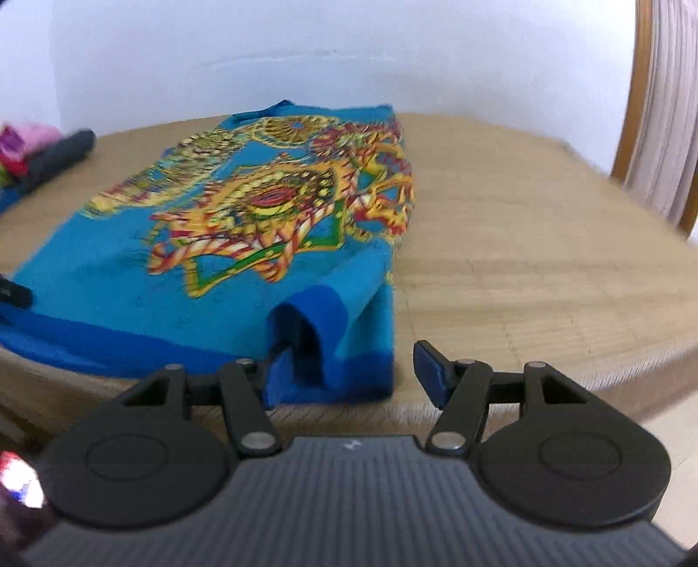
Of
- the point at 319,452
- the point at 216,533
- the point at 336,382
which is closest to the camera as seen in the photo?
the point at 216,533

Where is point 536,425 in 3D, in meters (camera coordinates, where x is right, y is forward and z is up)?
(0.041, 0.062, -0.029)

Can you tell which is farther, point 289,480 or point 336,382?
point 336,382

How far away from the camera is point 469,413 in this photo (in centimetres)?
7.3

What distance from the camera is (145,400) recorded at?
0.077 m

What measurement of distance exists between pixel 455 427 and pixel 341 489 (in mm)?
31

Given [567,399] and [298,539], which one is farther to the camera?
[567,399]

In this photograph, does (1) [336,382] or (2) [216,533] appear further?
(1) [336,382]

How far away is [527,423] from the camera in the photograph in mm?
63

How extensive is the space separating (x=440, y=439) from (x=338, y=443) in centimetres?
2.2

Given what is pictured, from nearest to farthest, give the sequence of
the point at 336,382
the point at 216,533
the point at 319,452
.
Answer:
1. the point at 216,533
2. the point at 319,452
3. the point at 336,382

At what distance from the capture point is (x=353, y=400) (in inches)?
5.93

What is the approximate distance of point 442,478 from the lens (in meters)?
0.052

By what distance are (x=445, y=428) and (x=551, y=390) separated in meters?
0.044

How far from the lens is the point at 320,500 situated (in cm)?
4.7

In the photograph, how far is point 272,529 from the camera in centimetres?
4.0

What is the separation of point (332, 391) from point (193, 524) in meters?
0.111

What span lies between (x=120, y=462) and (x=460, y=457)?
0.229 feet

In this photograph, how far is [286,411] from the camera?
0.479ft

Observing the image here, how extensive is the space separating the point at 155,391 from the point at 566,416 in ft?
0.372

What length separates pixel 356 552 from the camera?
0.123 ft

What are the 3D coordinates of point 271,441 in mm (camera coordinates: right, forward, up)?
(-17, 61, -29)

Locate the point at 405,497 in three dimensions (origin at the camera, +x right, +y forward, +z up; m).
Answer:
(0.009, 0.047, -0.034)
